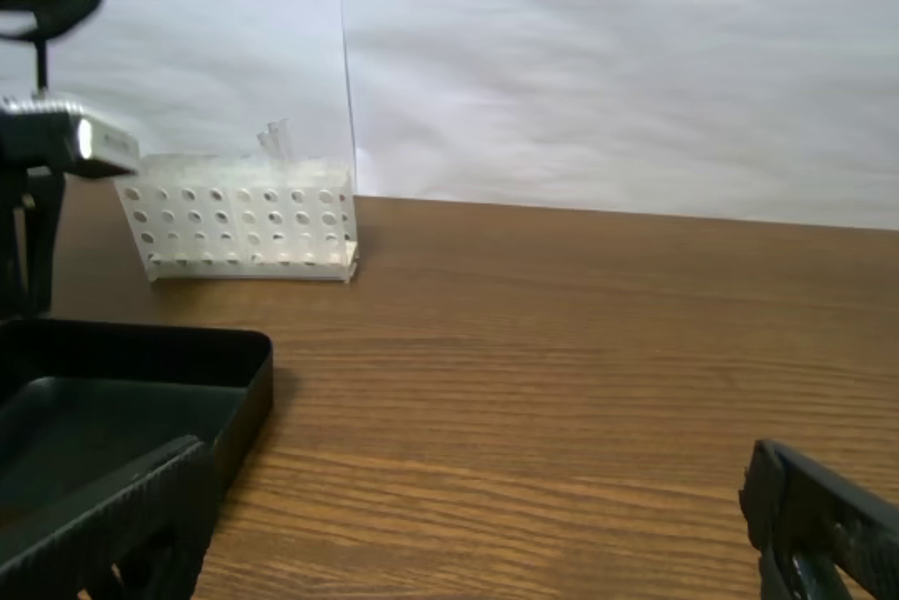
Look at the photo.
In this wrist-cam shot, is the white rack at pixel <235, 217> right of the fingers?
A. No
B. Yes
A

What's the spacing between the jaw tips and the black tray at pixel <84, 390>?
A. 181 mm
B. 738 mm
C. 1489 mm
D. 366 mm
D

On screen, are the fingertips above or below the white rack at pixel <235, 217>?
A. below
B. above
A

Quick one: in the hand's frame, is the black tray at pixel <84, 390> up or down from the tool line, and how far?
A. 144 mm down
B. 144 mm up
A

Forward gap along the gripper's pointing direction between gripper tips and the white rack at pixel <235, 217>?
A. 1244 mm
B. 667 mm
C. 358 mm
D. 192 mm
C

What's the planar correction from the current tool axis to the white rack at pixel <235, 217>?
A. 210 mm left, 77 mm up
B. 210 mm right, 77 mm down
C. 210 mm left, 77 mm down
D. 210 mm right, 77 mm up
C

